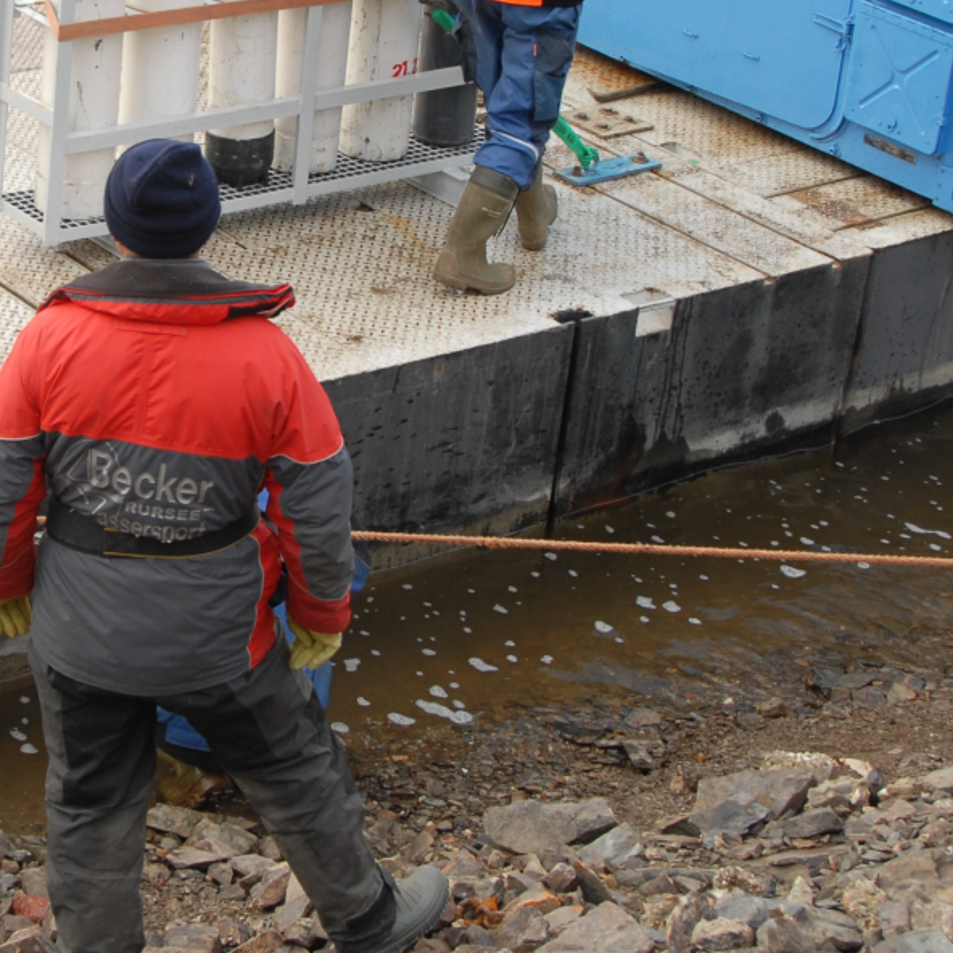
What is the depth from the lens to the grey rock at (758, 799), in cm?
574.2
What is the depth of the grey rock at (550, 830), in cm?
562.1
